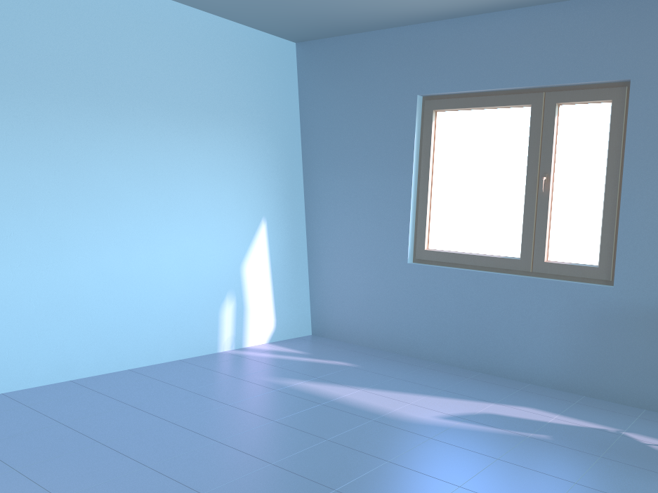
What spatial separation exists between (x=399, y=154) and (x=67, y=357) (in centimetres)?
271

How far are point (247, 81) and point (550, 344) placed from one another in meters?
2.97

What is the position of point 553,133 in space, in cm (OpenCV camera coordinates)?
(148, -75, 408)

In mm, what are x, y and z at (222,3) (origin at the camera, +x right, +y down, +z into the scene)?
(-746, -1708, 4382)

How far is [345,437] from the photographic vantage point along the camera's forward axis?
3.07 metres

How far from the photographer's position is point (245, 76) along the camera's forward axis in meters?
4.88

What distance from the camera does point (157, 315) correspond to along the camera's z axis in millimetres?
4183

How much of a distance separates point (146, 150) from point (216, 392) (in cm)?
166

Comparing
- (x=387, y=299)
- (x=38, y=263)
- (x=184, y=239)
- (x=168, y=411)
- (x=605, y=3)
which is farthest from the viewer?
(x=387, y=299)

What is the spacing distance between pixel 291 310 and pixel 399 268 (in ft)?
3.29

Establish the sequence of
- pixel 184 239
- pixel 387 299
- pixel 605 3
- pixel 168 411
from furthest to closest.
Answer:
pixel 387 299
pixel 184 239
pixel 605 3
pixel 168 411

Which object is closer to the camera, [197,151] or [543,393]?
[543,393]

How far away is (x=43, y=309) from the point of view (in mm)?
3607

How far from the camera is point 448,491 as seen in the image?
8.33 ft

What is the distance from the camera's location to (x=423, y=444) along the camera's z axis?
9.96 ft

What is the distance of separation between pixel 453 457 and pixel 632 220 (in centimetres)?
190

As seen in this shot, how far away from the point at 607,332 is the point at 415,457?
5.63 feet

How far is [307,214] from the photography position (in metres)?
5.35

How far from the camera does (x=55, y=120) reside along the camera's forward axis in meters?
3.65

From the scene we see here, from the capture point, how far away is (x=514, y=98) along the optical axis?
4.24m

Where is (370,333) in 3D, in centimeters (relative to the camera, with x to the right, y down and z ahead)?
(33, 69, 498)

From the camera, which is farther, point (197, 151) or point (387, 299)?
point (387, 299)

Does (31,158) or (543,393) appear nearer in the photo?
(31,158)
